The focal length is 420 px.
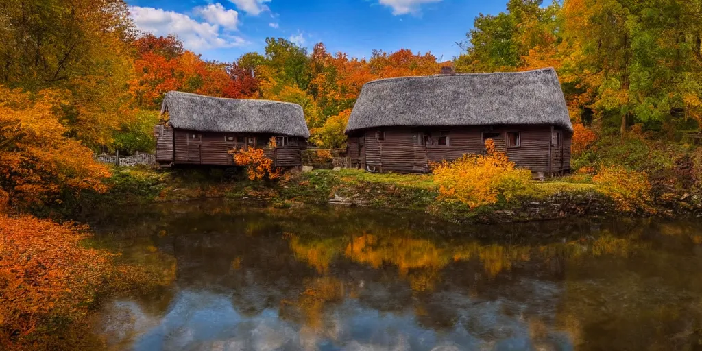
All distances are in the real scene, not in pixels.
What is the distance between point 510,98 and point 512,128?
6.17 feet

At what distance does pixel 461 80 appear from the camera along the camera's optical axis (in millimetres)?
27938

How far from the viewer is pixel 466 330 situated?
29.7ft

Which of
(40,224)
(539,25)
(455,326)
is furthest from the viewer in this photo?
(539,25)

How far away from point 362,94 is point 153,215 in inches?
651

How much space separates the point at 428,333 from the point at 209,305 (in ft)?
17.6

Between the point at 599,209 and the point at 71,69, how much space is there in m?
25.4

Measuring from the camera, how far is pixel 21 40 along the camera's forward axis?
1741cm

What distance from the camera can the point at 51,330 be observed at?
8.49 meters

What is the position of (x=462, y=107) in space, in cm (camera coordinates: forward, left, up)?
(2673, -712, 432)

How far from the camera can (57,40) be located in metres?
18.2

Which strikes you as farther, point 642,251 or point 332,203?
point 332,203

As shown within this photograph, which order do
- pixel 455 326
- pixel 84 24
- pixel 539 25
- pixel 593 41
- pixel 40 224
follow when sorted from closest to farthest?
pixel 455 326
pixel 40 224
pixel 84 24
pixel 593 41
pixel 539 25

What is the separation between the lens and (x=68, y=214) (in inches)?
743

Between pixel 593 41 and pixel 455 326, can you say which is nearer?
pixel 455 326

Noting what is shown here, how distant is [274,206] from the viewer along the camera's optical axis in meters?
24.2

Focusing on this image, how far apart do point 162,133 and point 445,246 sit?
19501mm

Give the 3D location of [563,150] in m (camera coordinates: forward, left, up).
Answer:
(27.66, -14.08, 1.65)

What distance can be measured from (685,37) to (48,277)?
1269 inches

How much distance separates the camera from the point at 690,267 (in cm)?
1291

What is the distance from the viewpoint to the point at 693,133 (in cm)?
2627

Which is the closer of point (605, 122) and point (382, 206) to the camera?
point (382, 206)

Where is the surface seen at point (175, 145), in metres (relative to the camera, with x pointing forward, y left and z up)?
(26.42, 11.11, 1.88)
